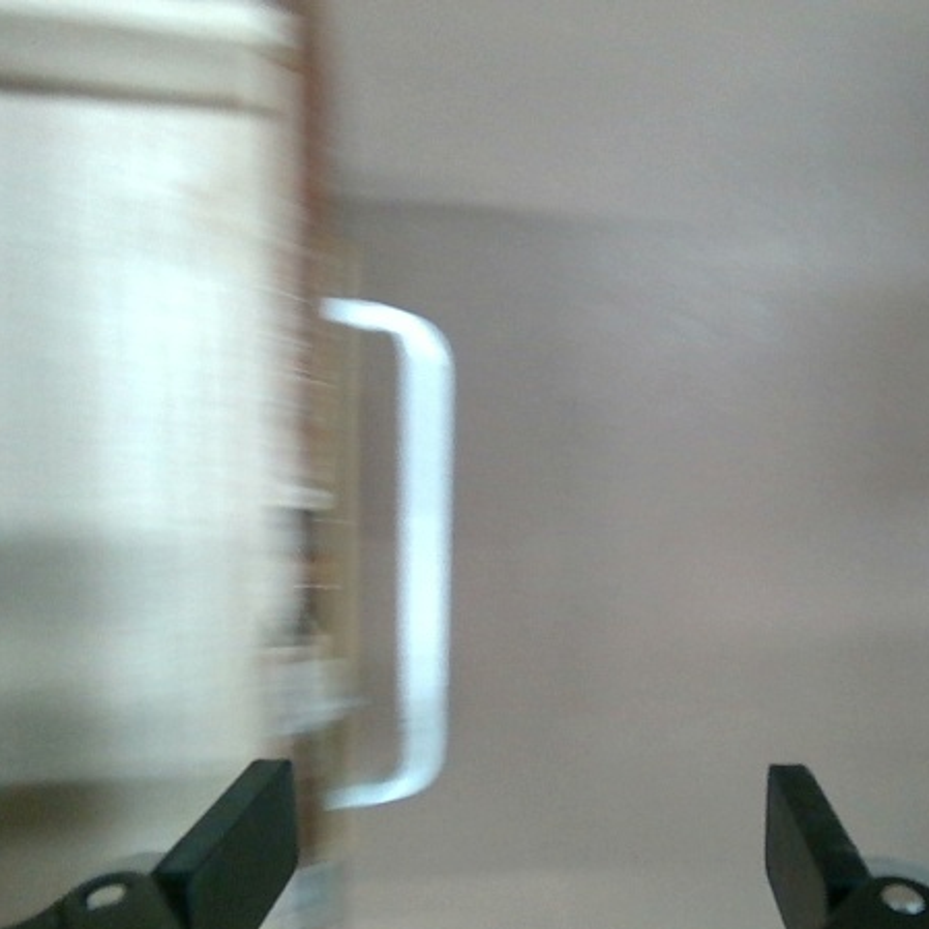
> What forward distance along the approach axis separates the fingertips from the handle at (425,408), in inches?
9.7 in
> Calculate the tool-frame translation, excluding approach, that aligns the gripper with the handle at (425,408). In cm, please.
Left 6.9 cm and up 8.9 cm
